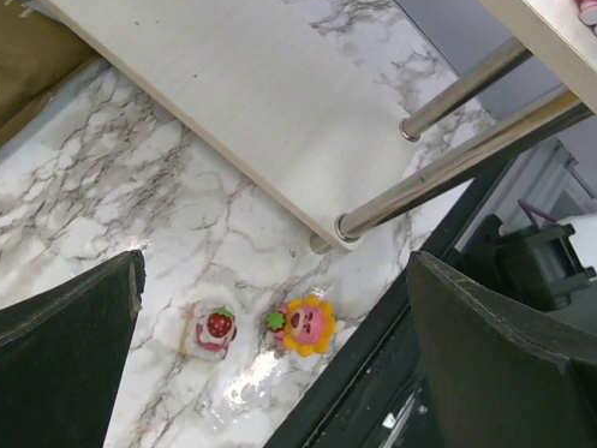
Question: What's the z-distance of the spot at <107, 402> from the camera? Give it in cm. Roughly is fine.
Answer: approximately 12 centimeters

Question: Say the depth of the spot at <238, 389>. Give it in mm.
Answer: approximately 452 millimeters

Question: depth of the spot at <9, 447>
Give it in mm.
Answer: approximately 81 millimeters

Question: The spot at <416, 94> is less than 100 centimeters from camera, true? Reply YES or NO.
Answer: YES

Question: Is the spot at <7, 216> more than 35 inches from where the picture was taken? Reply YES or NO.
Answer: NO

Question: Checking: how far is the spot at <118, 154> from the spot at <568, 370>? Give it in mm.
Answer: approximately 467 millimeters

